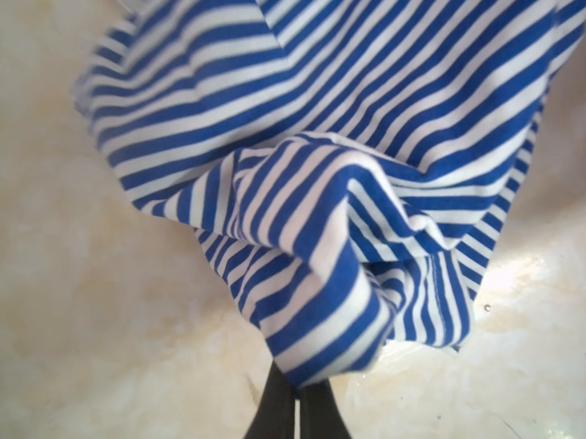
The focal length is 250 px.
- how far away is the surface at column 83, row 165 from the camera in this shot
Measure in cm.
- Measured from the camera, the surface at column 83, row 165 is 15.7cm away.
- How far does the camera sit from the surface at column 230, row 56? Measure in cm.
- Looking through the camera, the surface at column 230, row 56 is about 10.7cm away.
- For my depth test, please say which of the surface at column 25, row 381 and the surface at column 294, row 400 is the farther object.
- As for the surface at column 25, row 381 and the surface at column 294, row 400, the farther away is the surface at column 25, row 381.
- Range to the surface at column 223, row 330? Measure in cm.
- The surface at column 223, row 330 is at a depth of 15.5cm.
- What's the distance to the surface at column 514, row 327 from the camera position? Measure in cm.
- The picture puts the surface at column 514, row 327 at a depth of 14.2cm.
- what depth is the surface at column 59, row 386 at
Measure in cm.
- The range from the camera to the surface at column 59, row 386 is 16.5cm.
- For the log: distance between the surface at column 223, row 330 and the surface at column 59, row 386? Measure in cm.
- Taking depth into account, the surface at column 223, row 330 and the surface at column 59, row 386 are 11.7cm apart.
